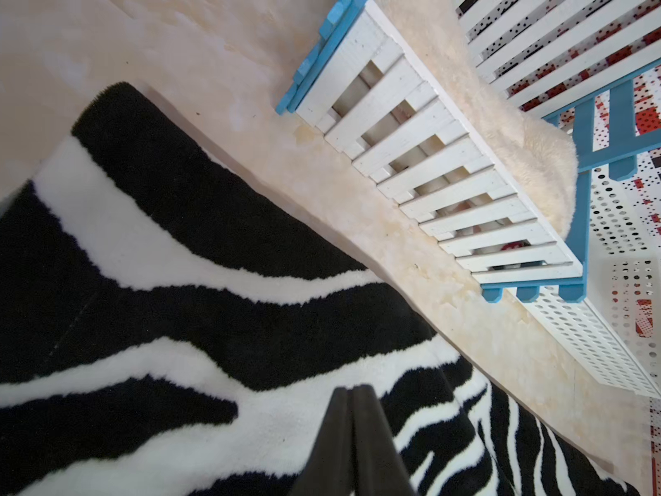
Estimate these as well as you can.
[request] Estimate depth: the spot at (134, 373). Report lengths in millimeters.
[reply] 148
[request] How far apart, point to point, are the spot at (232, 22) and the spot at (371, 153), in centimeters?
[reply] 14.3
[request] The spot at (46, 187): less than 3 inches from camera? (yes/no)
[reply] No
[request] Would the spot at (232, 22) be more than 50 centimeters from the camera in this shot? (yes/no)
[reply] No
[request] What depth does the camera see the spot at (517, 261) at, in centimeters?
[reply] 25.8
